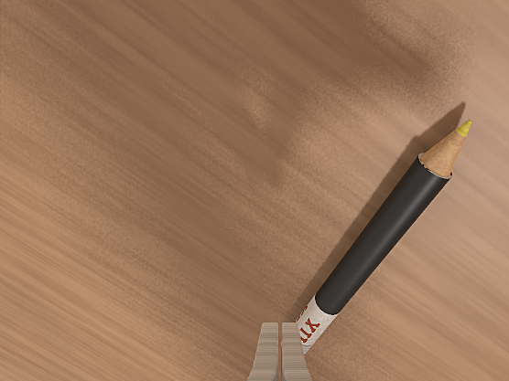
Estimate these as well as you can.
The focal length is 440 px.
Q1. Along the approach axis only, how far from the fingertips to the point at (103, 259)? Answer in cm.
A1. About 9.3 cm.

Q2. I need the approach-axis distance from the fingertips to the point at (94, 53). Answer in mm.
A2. About 72 mm.

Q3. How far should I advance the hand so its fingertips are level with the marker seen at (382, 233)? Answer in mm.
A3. About 38 mm.

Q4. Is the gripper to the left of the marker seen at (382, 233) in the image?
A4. Yes.

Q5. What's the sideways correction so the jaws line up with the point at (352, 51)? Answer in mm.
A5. 25 mm right.

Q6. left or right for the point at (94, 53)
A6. Left.

